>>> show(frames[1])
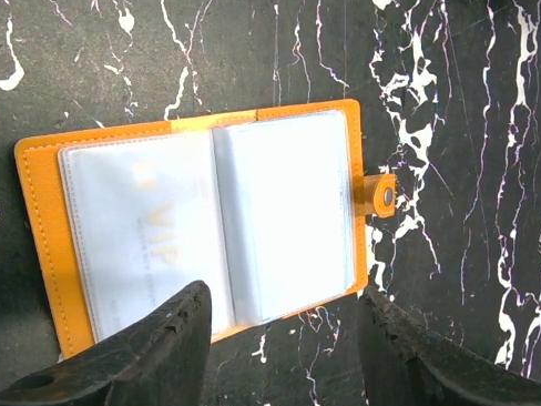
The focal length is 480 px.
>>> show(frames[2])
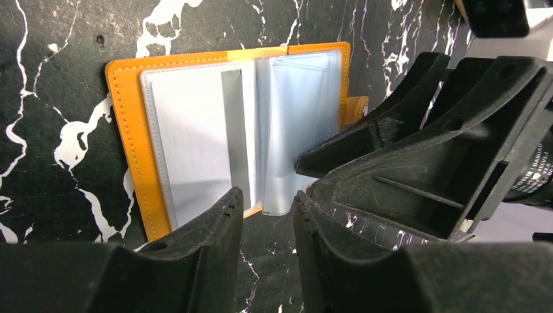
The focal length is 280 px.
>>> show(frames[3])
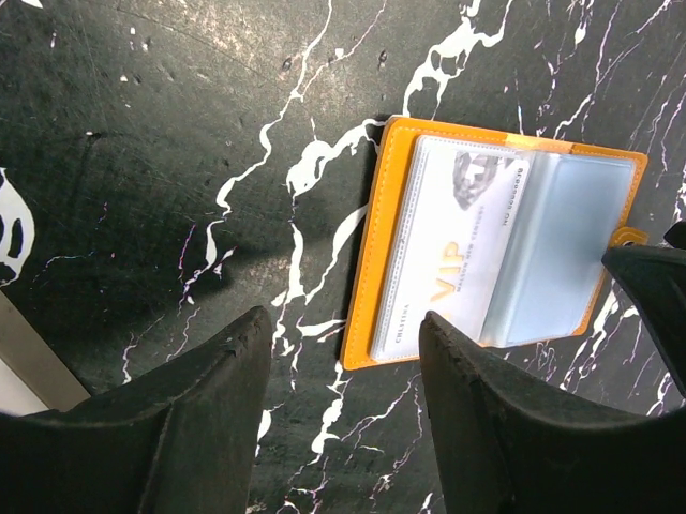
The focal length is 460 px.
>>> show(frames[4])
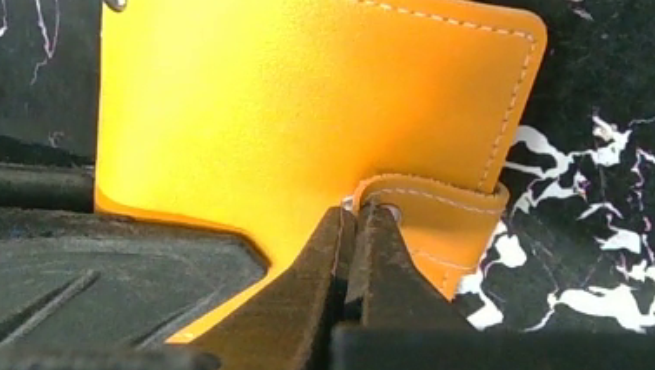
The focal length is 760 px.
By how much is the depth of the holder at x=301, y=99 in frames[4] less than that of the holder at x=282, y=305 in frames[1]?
0.091 metres.
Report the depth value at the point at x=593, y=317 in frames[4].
0.160 metres.
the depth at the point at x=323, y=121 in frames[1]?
0.230 metres.
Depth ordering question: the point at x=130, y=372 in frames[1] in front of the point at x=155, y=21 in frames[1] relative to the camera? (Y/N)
Y.
